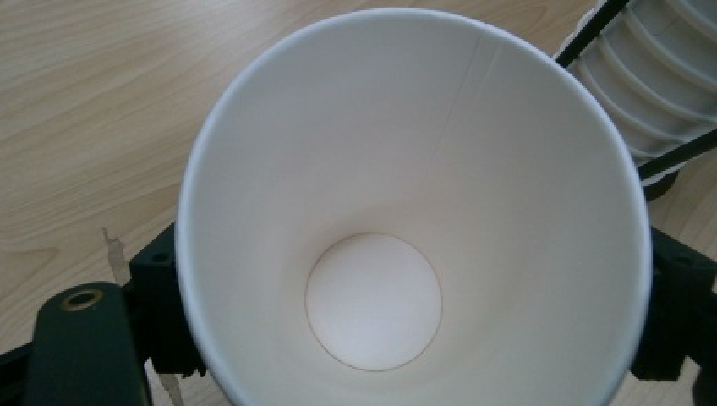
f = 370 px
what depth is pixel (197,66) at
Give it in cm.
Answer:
roughly 20.9 cm
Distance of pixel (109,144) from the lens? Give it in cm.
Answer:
roughly 18.0 cm
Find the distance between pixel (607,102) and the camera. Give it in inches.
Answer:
roughly 6.4 in
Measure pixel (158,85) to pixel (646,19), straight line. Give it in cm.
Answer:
roughly 22.8 cm
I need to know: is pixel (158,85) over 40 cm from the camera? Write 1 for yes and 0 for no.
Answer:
0
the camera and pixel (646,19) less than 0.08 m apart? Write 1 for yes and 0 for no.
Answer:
0
